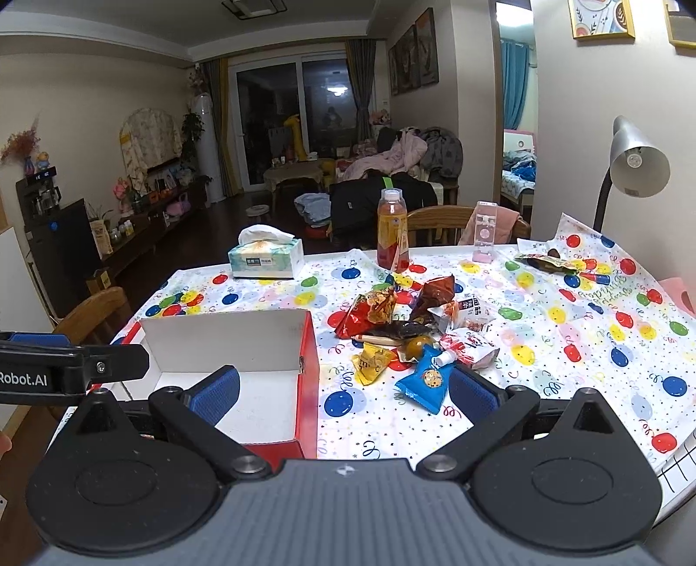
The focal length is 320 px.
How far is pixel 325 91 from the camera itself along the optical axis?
13.793 feet

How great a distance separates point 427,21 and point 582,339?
2.748m

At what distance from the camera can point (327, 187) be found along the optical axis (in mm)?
3695

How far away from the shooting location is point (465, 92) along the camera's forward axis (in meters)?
1.809

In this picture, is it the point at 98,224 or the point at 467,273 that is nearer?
the point at 467,273

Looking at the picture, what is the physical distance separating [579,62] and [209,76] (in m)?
4.894

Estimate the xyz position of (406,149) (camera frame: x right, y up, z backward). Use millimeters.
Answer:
(432, 988, -2110)

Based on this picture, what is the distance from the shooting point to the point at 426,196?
2.017 metres

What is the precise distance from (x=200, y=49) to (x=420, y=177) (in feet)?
12.961

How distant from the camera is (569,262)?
0.660m

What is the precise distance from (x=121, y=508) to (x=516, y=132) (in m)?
5.684

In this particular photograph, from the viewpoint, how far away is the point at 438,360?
42.0cm

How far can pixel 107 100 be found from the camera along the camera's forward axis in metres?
2.198

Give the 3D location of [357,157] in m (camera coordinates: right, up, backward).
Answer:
(0.167, 1.782, -4.134)

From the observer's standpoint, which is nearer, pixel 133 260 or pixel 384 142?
pixel 133 260

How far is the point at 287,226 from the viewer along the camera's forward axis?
10.345 feet

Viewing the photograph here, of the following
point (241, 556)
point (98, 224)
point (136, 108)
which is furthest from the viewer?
point (136, 108)

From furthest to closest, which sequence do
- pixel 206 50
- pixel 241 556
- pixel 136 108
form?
pixel 206 50 → pixel 136 108 → pixel 241 556

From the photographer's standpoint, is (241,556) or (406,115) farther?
(406,115)

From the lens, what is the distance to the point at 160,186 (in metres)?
3.378

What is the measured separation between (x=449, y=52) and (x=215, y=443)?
8.284 feet

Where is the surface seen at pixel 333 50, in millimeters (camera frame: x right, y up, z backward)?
(-171, 3562, -3877)

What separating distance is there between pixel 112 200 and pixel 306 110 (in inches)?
120.87
